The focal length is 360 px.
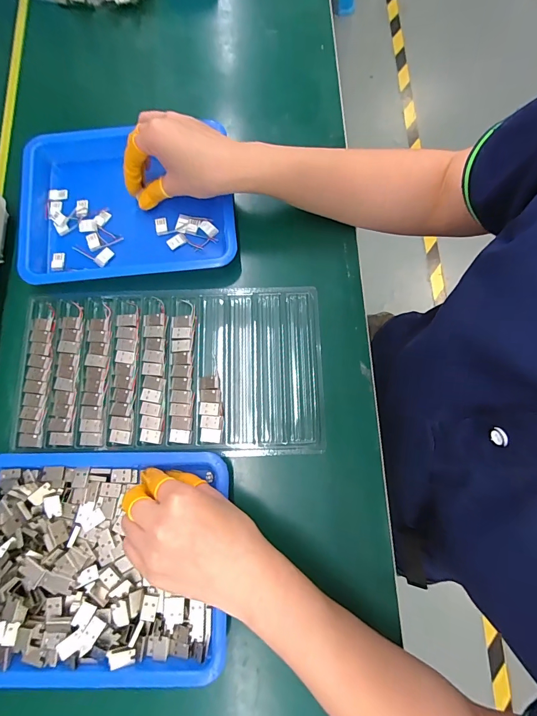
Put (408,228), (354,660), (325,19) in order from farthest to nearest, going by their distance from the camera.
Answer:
1. (325,19)
2. (408,228)
3. (354,660)

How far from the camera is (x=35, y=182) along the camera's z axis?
0.383m

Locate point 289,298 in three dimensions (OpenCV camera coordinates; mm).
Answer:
(22, -60, 361)

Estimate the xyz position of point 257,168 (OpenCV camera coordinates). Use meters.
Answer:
(-0.010, -0.170, 0.319)

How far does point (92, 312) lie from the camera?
36.0 centimetres

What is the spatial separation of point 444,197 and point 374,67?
144.5 centimetres

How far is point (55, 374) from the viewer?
1.136 feet

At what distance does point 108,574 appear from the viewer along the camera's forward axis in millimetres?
297

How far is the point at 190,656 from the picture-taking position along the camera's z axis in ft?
0.938

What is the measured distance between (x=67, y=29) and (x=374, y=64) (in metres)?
1.317

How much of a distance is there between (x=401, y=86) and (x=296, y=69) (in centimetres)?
125.4

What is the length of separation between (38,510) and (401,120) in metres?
1.603

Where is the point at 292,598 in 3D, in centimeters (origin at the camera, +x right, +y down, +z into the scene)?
(1.6, 16.4, 24.3)

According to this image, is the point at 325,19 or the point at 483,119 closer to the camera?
the point at 325,19

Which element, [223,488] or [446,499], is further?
[223,488]

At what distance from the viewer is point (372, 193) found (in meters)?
0.338

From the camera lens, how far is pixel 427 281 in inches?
46.39

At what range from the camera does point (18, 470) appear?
31.3cm

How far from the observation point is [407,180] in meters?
0.328

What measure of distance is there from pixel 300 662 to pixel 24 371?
0.340 meters

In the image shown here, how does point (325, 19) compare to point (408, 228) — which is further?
point (325, 19)

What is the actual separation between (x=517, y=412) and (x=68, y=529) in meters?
0.344

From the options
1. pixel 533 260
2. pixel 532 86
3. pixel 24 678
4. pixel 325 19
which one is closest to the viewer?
pixel 533 260
